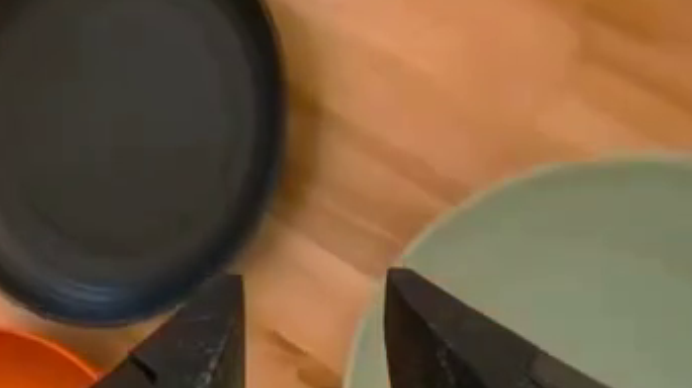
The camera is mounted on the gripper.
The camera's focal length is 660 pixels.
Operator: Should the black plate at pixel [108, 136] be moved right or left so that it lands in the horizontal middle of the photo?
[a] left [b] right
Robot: [b] right
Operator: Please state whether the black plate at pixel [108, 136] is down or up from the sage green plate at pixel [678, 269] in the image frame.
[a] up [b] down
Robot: [a] up
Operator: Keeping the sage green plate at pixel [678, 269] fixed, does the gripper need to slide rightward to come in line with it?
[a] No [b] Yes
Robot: [b] Yes
